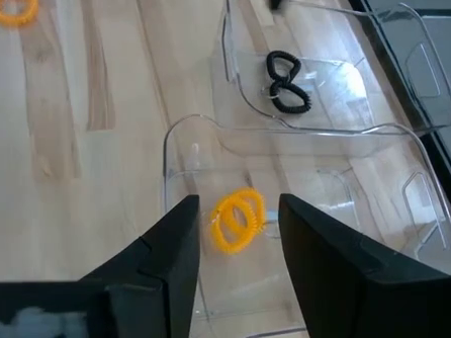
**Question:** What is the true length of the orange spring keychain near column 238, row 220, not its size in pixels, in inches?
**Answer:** Around 2.8 in.

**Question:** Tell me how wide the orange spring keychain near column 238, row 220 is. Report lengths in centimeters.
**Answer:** Around 5.1 cm.

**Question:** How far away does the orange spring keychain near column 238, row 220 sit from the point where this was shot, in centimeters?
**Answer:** Around 34.1 cm.

